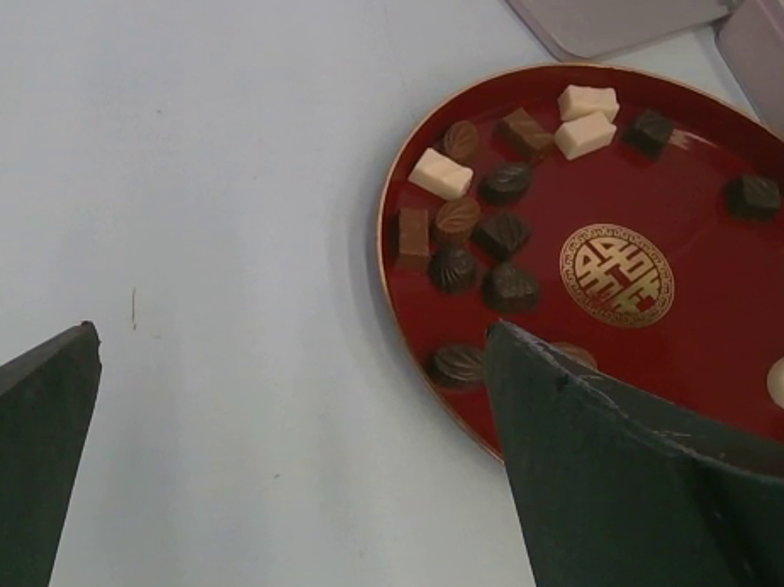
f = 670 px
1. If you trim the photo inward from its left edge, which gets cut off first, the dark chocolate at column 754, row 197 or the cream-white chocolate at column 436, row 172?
the cream-white chocolate
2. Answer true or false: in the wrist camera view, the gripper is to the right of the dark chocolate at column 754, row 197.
false
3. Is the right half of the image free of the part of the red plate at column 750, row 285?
no
